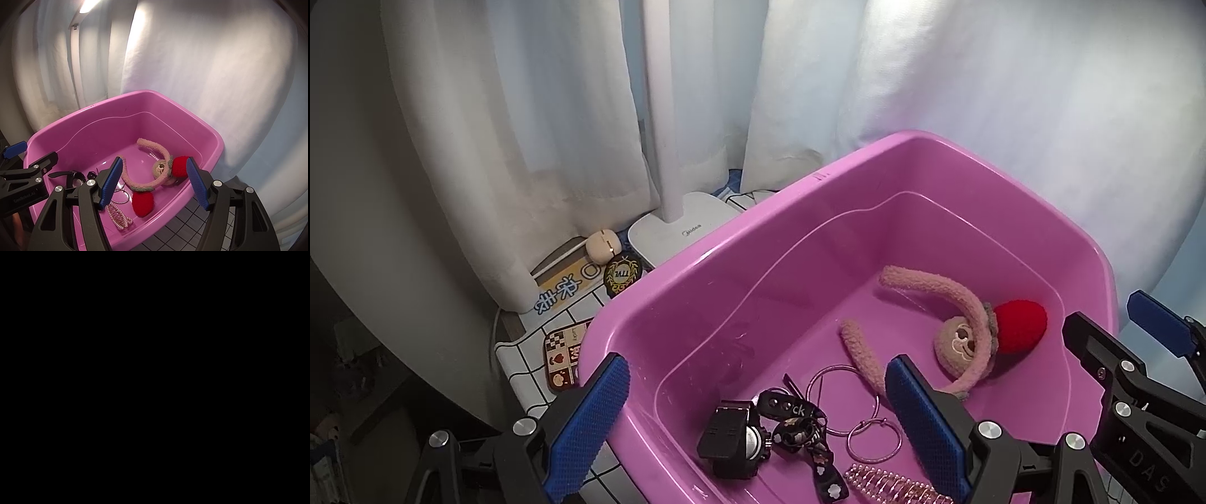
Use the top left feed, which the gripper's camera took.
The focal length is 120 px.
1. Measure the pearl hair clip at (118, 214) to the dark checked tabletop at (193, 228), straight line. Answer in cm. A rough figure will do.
Roughly 20 centimetres.
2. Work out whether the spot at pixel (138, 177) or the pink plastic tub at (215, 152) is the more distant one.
The spot at pixel (138, 177).
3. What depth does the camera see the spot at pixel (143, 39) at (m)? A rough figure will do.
Roughly 0.20 metres.
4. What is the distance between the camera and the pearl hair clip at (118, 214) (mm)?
Roughly 220 millimetres.
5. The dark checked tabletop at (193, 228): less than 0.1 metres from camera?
No.
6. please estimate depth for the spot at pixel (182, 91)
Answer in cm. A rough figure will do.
Roughly 28 centimetres.
